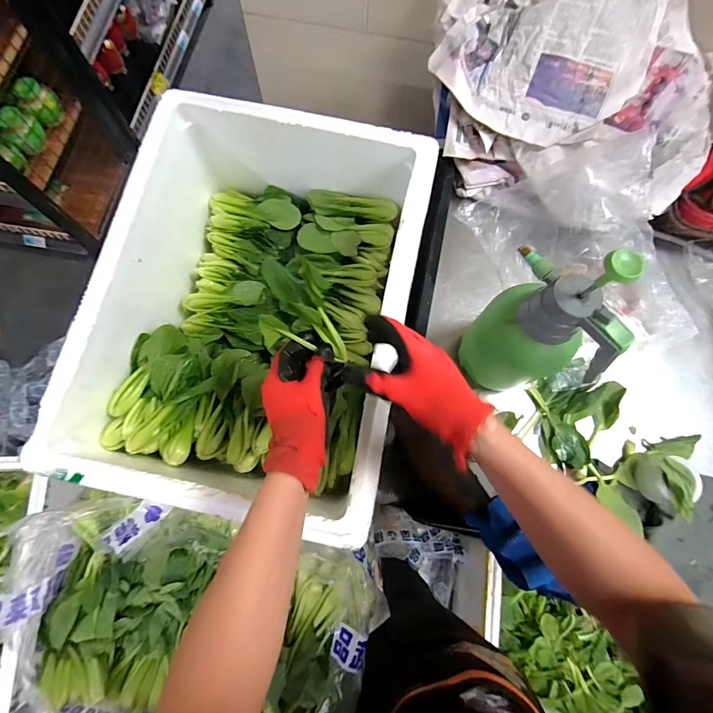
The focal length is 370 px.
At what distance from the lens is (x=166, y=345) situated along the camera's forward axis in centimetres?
61.0

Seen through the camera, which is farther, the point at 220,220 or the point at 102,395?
the point at 220,220

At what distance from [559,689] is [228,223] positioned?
1492 millimetres

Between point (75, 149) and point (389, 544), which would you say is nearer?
point (389, 544)

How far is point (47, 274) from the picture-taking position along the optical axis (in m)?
1.52

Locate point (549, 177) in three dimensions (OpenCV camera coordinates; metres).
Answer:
(0.324, -0.301, 0.621)

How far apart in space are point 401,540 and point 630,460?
0.72 meters

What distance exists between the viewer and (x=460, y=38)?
0.61 m

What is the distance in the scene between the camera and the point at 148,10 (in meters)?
1.59

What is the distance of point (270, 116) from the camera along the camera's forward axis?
57.8 cm

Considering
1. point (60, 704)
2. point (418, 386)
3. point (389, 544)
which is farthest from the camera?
point (389, 544)

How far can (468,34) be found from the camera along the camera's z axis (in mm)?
612

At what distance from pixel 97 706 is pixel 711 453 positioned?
1031 mm

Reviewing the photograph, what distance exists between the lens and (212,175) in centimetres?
71.6

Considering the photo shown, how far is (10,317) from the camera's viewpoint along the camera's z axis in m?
1.51

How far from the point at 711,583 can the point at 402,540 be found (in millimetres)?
732

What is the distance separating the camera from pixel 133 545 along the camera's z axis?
534 mm

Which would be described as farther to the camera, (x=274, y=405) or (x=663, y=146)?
(x=663, y=146)

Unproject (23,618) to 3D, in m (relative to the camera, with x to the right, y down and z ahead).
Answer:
(-0.480, 0.378, 0.533)

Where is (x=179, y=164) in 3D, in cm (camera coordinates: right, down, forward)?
(-30.1, -32.7, 62.9)

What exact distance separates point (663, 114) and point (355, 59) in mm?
644

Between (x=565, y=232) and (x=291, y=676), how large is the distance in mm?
811

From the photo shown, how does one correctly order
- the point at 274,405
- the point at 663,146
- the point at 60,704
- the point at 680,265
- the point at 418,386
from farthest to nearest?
the point at 680,265
the point at 663,146
the point at 60,704
the point at 274,405
the point at 418,386
